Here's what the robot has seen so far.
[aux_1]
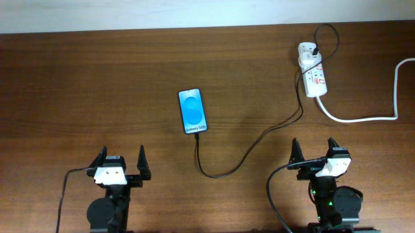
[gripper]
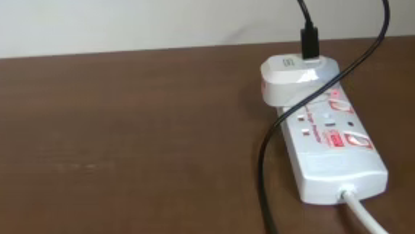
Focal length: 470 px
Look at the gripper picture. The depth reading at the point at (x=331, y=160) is 36.0cm.
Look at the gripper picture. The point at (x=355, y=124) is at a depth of 40.3cm.
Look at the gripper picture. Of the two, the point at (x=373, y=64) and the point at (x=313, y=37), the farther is the point at (x=373, y=64).
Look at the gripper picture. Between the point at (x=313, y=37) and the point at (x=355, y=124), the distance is 8.5cm.
